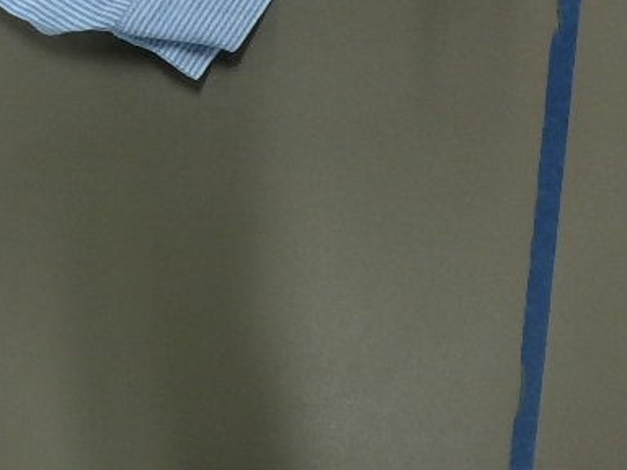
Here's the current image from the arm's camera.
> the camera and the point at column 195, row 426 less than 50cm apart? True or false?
true
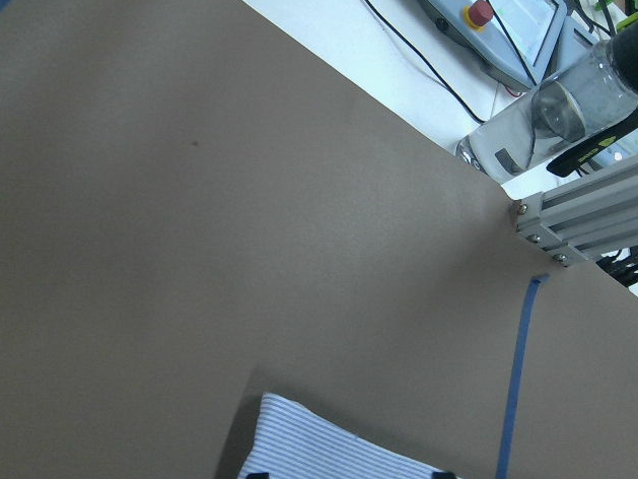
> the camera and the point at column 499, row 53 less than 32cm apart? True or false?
false
